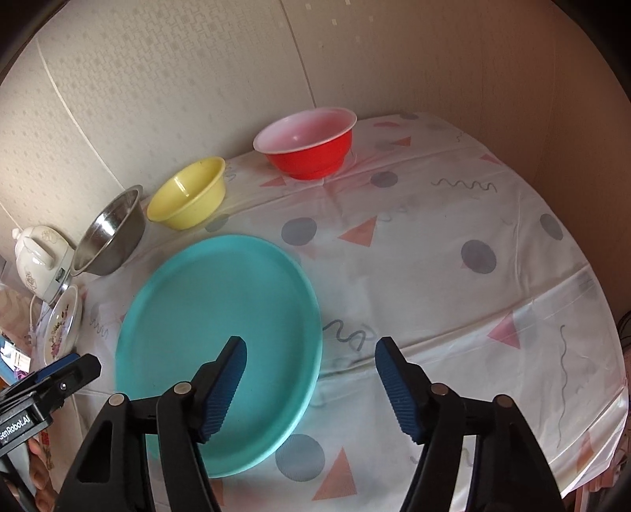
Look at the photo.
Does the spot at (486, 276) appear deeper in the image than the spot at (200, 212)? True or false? false
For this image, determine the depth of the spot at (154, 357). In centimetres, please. 17.3 cm
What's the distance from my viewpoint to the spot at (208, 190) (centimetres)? 23.0 cm
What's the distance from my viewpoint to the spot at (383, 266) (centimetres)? 17.0 cm
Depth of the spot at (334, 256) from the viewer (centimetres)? 18.4 cm
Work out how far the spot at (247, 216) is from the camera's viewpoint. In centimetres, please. 24.0 cm
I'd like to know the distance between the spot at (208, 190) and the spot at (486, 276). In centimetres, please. 26.6 cm
